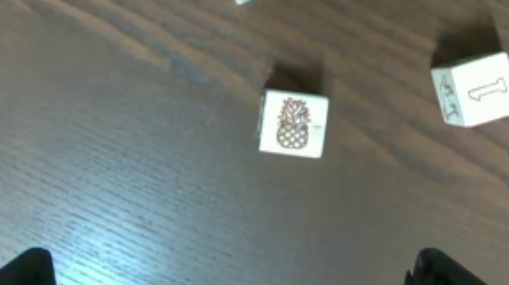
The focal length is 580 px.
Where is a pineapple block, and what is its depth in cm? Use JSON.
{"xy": [291, 121], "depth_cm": 27.6}
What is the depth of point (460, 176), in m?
0.308
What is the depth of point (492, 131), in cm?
30.9
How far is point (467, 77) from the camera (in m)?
0.278
